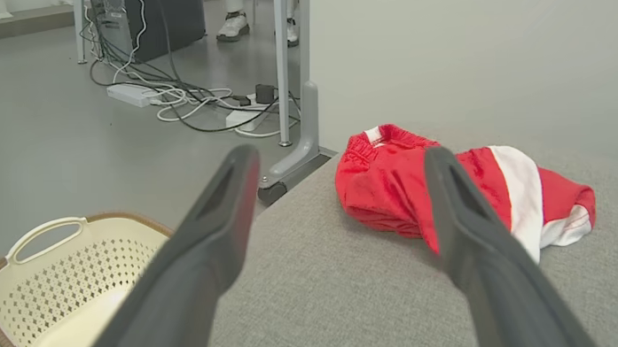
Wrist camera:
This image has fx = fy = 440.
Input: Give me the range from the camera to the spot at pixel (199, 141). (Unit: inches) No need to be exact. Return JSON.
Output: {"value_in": 53}
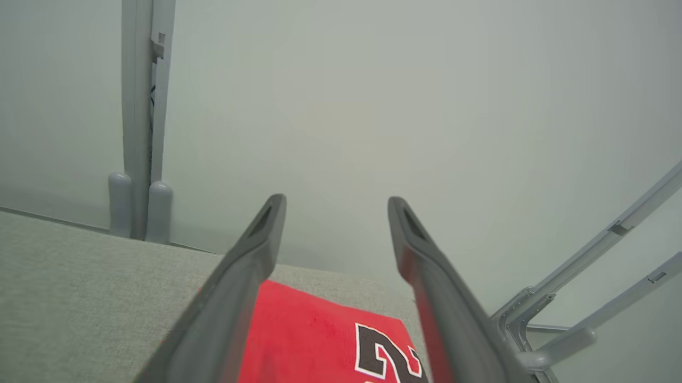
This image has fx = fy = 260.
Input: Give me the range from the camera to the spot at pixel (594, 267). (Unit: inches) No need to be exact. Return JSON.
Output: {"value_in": 27}
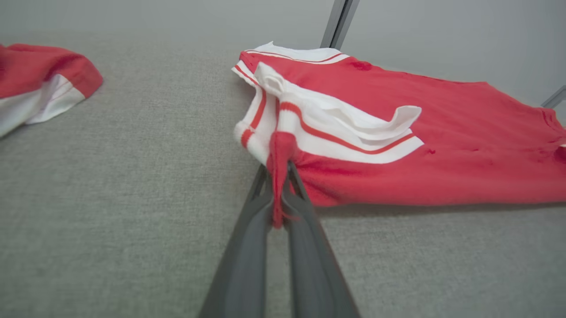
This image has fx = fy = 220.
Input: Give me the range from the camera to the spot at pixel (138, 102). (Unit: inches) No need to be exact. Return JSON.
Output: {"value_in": 7}
